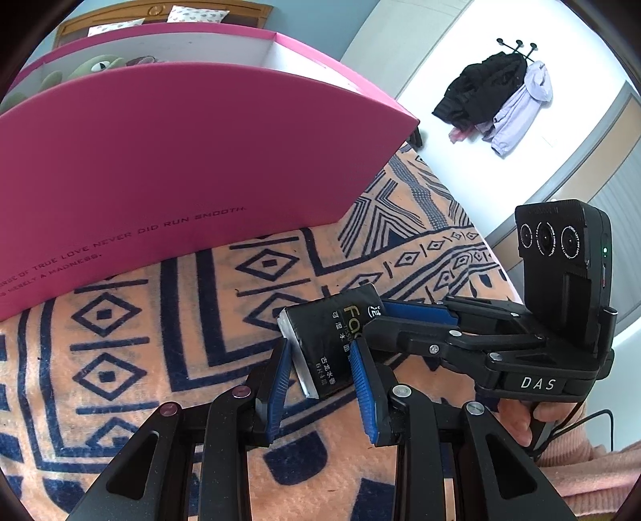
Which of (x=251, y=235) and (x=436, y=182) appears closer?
(x=251, y=235)

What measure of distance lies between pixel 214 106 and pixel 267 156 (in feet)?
0.125

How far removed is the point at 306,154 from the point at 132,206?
8.4 cm

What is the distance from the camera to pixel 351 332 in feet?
0.421

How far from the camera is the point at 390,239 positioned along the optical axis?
224 millimetres

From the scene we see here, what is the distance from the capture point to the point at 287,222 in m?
0.160

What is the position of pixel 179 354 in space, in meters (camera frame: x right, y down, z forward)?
(-0.069, 0.035, 0.102)

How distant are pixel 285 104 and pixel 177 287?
0.103m

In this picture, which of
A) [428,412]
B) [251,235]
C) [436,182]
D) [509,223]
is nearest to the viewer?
[428,412]

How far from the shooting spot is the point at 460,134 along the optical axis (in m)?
1.094

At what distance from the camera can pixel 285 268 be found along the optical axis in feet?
0.507

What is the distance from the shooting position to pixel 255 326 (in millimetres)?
128

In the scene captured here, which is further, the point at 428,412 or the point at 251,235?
the point at 251,235

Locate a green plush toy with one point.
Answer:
(96,66)

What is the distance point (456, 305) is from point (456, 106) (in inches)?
56.91

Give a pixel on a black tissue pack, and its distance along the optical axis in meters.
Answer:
[335, 341], 0.122 meters

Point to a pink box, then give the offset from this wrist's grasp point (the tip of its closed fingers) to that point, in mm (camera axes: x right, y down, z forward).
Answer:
(168, 168), offset (-58, -78, -57)

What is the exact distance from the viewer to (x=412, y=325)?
120mm

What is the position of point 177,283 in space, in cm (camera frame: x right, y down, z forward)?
(-7.9, 0.0, 11.8)

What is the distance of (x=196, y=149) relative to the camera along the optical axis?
7.4cm
